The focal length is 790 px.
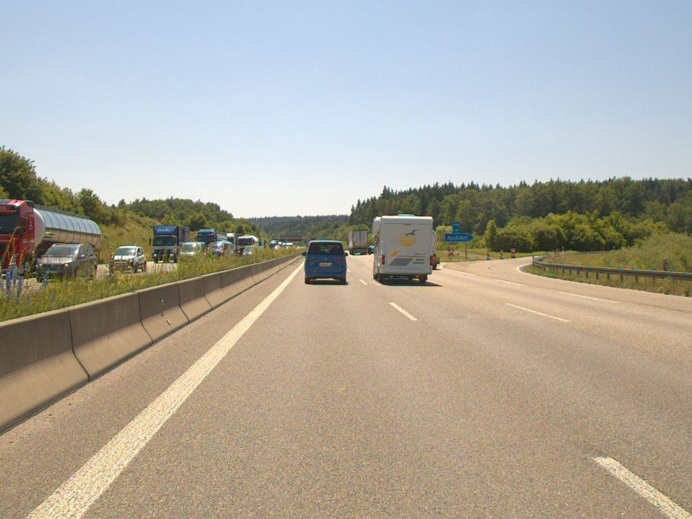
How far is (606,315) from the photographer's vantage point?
1934 centimetres

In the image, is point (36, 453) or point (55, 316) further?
point (55, 316)

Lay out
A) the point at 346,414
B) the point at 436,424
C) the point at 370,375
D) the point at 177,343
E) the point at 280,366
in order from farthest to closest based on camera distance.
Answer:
the point at 177,343
the point at 280,366
the point at 370,375
the point at 346,414
the point at 436,424

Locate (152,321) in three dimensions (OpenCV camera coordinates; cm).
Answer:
(-320, 98, 1315)

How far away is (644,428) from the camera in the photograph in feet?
23.0

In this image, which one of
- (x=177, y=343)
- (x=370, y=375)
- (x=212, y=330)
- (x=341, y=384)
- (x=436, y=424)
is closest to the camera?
(x=436, y=424)

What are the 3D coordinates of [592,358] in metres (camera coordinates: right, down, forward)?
(3.55, 1.36, 11.50)

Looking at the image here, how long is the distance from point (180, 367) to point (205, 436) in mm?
3837

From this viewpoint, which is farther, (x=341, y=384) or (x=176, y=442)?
(x=341, y=384)

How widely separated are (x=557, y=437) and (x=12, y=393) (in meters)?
4.73

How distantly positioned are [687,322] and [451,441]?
12958 mm

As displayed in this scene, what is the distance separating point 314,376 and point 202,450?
361 centimetres

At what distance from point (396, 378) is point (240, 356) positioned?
2852 mm

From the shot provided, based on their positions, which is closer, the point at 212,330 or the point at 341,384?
the point at 341,384

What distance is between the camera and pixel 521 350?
12333 millimetres

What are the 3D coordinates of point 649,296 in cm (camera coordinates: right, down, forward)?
(1074, 124, 2822)

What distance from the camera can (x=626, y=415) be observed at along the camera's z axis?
746 centimetres

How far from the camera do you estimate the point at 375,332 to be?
1477 centimetres

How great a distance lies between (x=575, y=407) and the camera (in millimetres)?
7940

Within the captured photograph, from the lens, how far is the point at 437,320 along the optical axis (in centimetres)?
1732

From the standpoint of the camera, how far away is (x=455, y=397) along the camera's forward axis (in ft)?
27.2

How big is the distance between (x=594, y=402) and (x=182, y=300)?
9.89 meters

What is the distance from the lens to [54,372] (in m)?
8.23
